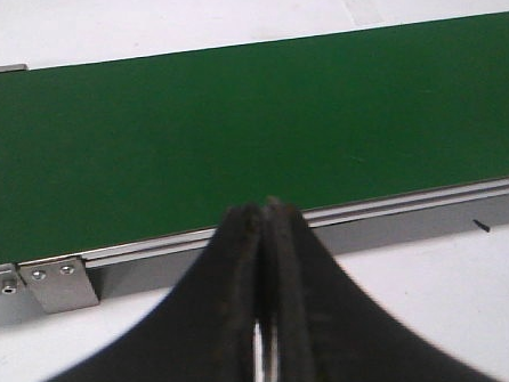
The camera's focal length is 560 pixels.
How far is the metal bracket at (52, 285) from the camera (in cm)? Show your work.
Actual span ≈ 3.3 cm
Opposite edges: (30, 290), (87, 278)
Span in the image = sqrt((87 - 30)^2 + (290 - 278)^2) = 58 px
Depth = focal length * actual span / span in the image = 560 * 3.3 / 58 = 31.9 cm
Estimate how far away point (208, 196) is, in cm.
34.4
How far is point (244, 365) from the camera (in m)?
0.075
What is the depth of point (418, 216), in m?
0.421
